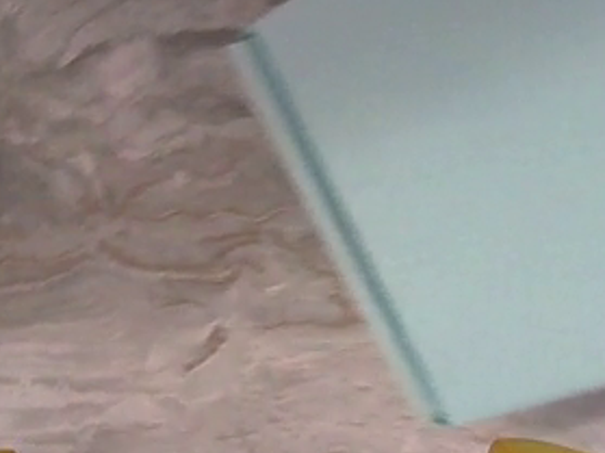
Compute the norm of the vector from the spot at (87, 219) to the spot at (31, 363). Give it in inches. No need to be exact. 3 inches
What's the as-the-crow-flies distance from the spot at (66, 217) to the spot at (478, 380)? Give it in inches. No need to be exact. 6 inches
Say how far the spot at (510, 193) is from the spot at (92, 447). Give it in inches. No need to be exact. 8 inches
